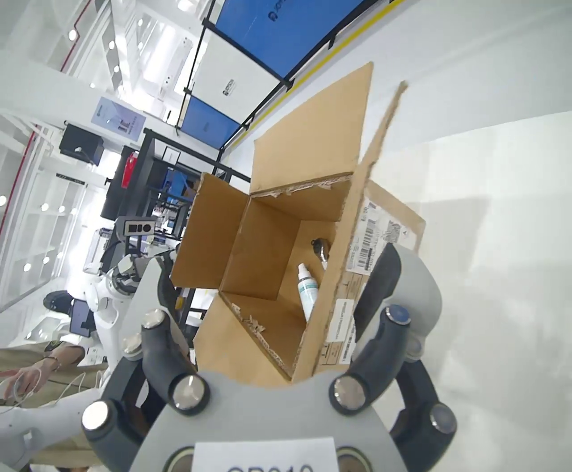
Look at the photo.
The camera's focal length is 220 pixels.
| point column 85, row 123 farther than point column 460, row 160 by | 210.3 cm |
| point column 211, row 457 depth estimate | 4.6 cm |
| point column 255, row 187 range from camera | 46.3 cm |
